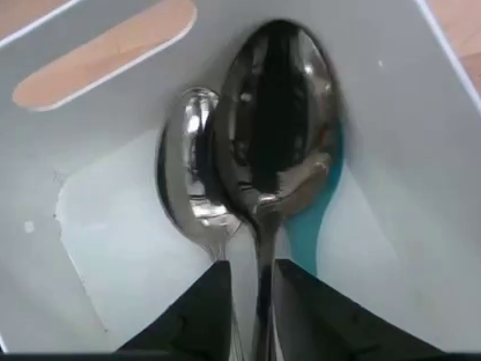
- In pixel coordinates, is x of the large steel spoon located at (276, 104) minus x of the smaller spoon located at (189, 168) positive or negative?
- positive
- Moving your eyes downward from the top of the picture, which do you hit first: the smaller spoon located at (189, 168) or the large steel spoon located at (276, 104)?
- the large steel spoon
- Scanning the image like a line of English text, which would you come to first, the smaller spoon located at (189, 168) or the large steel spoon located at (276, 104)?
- the smaller spoon
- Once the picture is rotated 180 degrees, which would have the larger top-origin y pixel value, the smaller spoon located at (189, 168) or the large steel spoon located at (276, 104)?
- the large steel spoon
